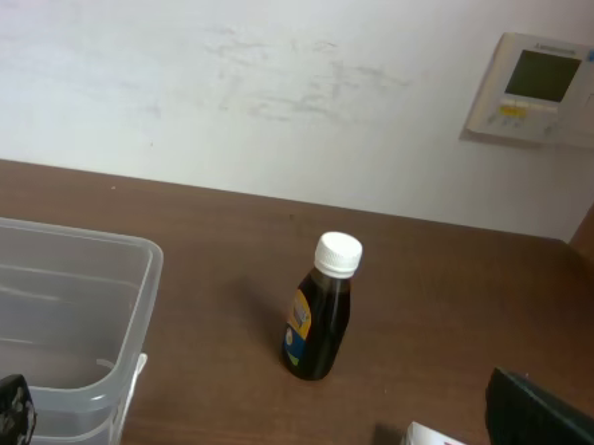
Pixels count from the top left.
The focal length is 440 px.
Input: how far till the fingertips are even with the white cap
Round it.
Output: 0.19 m.
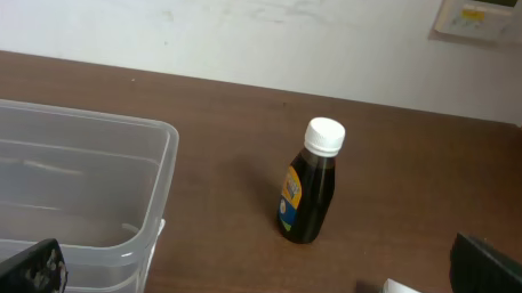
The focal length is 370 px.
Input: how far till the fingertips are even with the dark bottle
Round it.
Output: 0.19 m.
